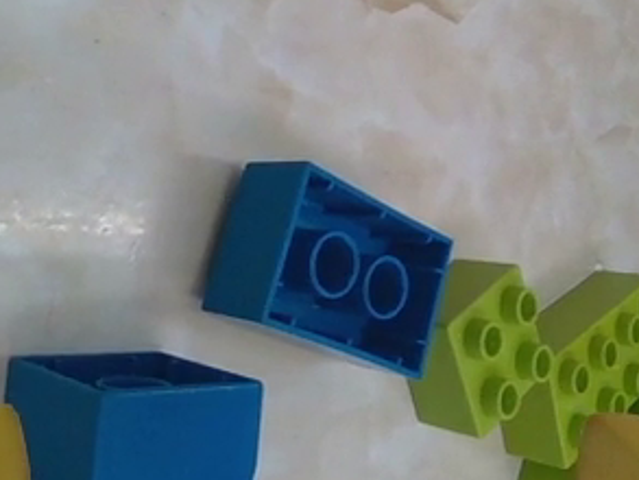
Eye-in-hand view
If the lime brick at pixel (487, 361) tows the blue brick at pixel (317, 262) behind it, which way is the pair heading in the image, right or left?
right
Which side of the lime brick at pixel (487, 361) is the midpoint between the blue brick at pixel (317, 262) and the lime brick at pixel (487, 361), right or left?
left
